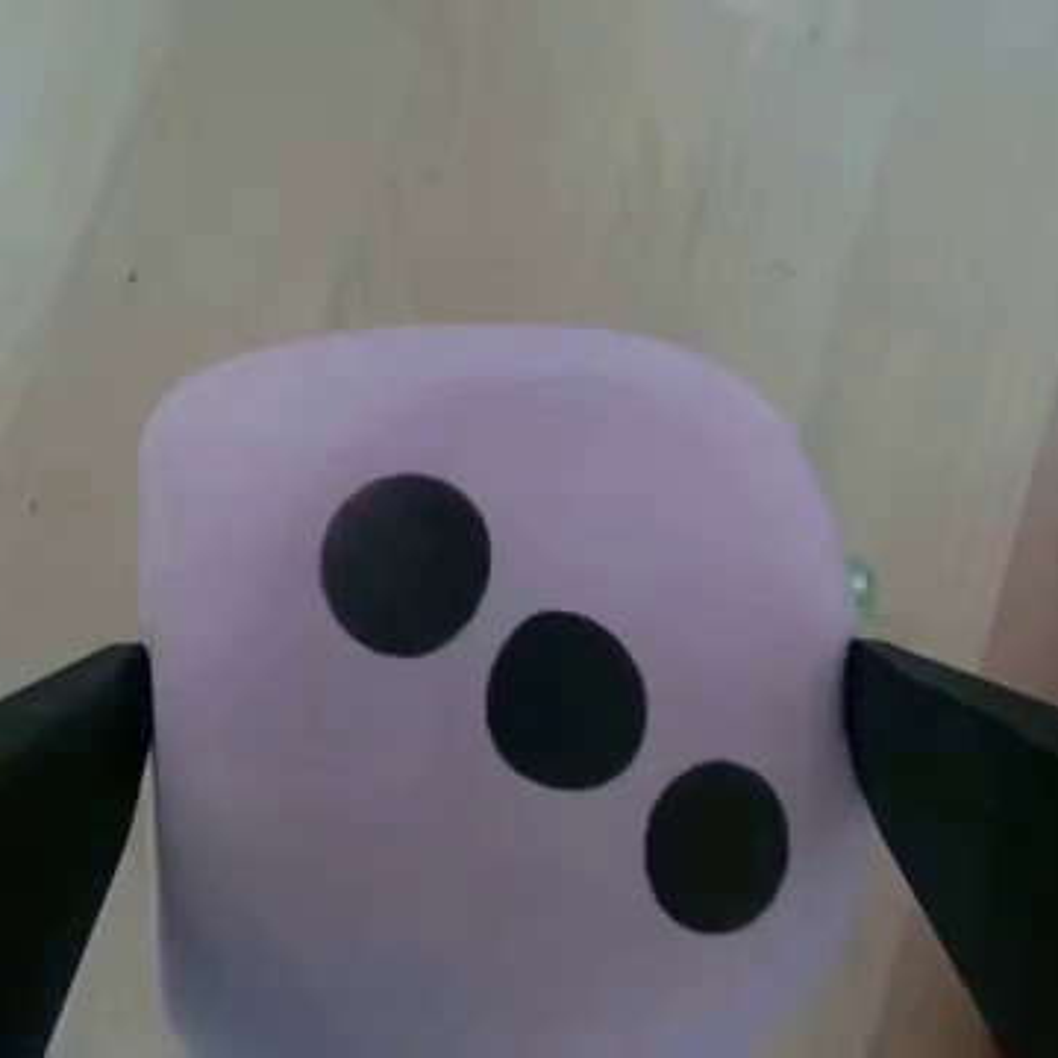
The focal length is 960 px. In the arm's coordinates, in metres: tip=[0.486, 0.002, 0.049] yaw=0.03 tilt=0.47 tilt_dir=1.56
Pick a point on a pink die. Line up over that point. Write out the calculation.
Pink die: pixel (515, 824)
Going straight down, the gripper lands at: (509, 684)
Error right in the image ≈ 0.000 m
Error up in the image ≈ -0.014 m
Image right, in the arm's axes = (cos(yaw), sin(yaw)) = (cos(0.03), sin(0.03)) = (1.000, 0.030)
Image up, in the arm's axes = (-sin(yaw), cos(yaw)) = (-0.030, 1.000)
Move = error right · image right + error up · image up = 0.000 · (1.000, 0.030) + (-0.014) · (-0.030, 1.000) = (0.000, -0.014) m
New position = tip + move = (0.486, 0.002) + (0.000, -0.014) = (0.486, -0.012) m
Distance to move = √(0.000² + (-0.014)²) = 0.014 m
Lined up before moving (within 0.02 m)? 0.014 < 0.02, so yes
